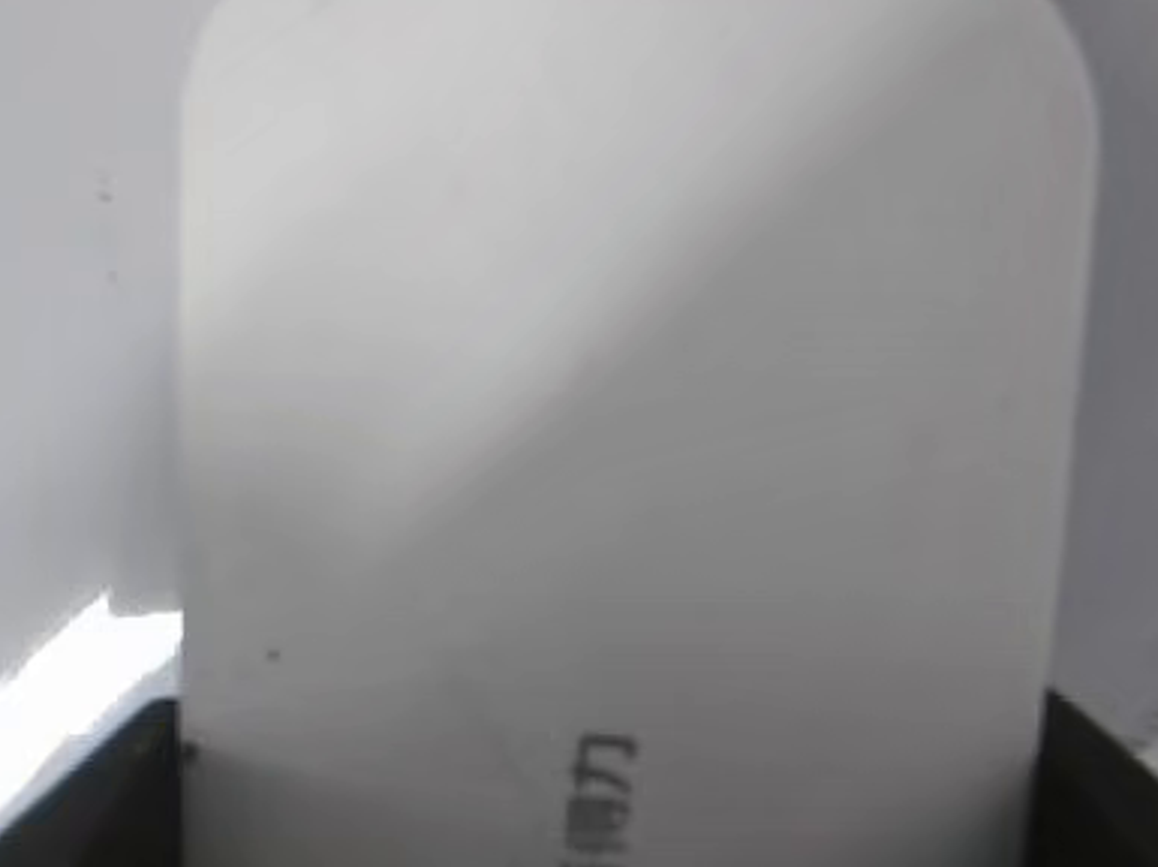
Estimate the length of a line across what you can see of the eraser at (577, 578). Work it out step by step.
Actual size ≈ 5.9 cm
Edge pixels: (184, 578), (1057, 578)
Size in the image = 1057 - 184 = 873 px
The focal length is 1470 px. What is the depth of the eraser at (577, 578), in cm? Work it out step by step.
Depth = focal length * actual size / size in the image = 1470 * 5.9 / 873 = 9.9 cm
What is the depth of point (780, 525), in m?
0.098
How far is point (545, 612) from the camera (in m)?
0.099
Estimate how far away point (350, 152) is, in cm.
9.5
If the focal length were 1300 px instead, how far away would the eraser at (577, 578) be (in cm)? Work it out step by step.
Depth = focal length * actual size / size in the image = 1300 * 5.9 / 873 = 8.8 cm
